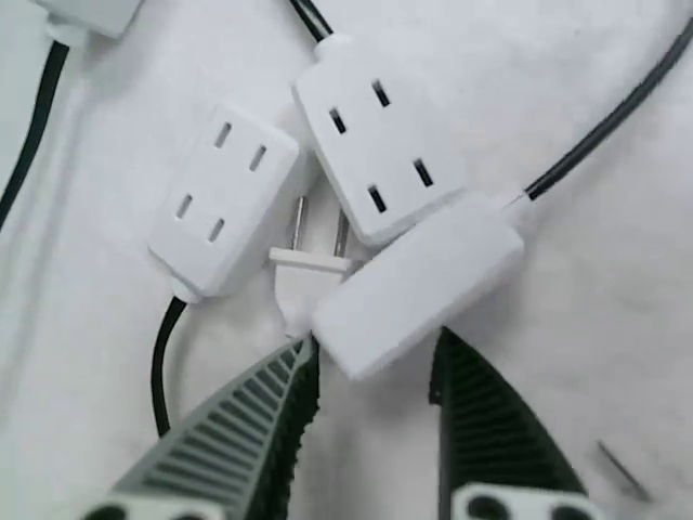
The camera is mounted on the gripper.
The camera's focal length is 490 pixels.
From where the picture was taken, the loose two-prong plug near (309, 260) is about 0.121 m away.
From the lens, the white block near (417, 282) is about 0.107 m away.
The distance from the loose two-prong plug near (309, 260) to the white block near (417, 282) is 0.028 m.
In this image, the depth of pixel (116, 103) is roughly 0.146 m.
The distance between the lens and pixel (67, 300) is 0.153 m.
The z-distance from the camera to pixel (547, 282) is 0.117 m.
